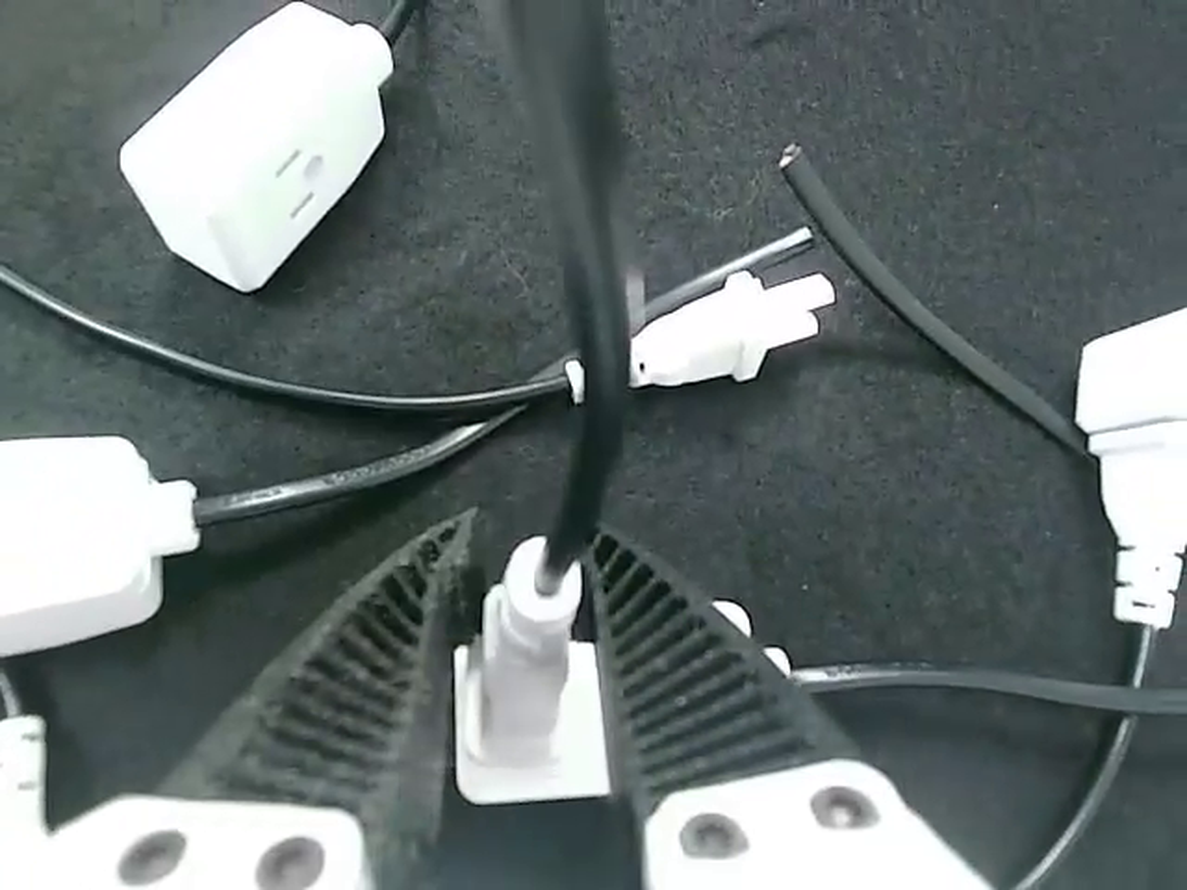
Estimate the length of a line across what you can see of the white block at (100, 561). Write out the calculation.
Actual size ≈ 3.1 cm
Opposite edges: (100, 436), (100, 633)
Apparent size = 633 − 436 = 197 px
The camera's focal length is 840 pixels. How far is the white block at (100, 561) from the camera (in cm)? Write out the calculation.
Distance from the camera = focal length × actual size ÷ apparent size = 840 × 3.1 ÷ 197 = 13.2 cm
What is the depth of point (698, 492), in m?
0.163
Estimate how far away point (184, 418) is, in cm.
15.4
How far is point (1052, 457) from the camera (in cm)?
17.6
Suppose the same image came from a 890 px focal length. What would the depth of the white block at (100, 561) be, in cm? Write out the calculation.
Distance from the camera = focal length × actual size ÷ apparent size = 890 × 3.1 ÷ 197 = 14.0 cm
